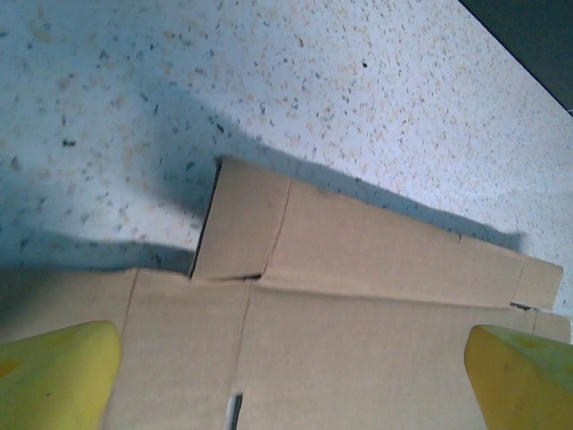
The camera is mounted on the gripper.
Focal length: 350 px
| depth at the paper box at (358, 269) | 19.6 centimetres |
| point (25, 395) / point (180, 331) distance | 7.6 centimetres |
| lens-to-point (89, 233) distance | 12.3 centimetres |
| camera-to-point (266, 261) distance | 15.4 centimetres |
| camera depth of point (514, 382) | 7.4 centimetres |
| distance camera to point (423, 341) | 24.3 centimetres |
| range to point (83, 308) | 11.8 centimetres |
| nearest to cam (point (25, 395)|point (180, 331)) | point (25, 395) |
